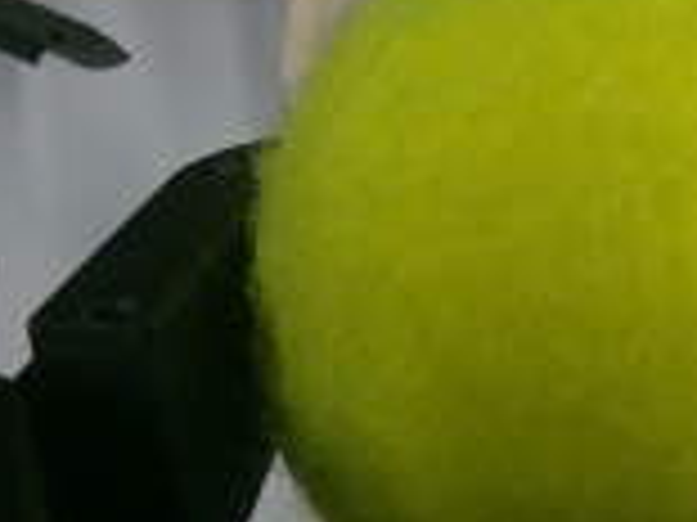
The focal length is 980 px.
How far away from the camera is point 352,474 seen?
0.246 feet

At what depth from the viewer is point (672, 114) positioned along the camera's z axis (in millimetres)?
63

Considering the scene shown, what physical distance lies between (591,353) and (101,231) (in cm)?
31.8

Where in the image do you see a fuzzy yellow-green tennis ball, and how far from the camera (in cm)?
(658,276), 6.1 cm

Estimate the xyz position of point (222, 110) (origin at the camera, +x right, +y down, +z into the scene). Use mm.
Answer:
(-42, -53, 357)

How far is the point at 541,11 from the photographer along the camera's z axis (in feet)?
0.229

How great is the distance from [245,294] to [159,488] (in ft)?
0.059

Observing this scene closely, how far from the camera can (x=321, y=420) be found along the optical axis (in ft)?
0.251

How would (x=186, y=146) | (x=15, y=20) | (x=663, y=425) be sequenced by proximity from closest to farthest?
1. (x=663, y=425)
2. (x=15, y=20)
3. (x=186, y=146)

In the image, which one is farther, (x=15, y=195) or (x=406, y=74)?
(x=15, y=195)

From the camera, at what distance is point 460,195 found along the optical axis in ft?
0.221

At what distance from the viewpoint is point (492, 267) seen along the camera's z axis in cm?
6.5

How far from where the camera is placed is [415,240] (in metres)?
0.069

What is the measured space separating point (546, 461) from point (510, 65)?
0.028 metres

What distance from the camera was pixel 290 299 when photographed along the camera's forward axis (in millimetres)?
79

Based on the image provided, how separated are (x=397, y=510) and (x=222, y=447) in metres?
0.020

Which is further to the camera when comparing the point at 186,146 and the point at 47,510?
the point at 186,146

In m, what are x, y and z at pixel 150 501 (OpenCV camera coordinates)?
(-0.014, 0.018, 0.080)
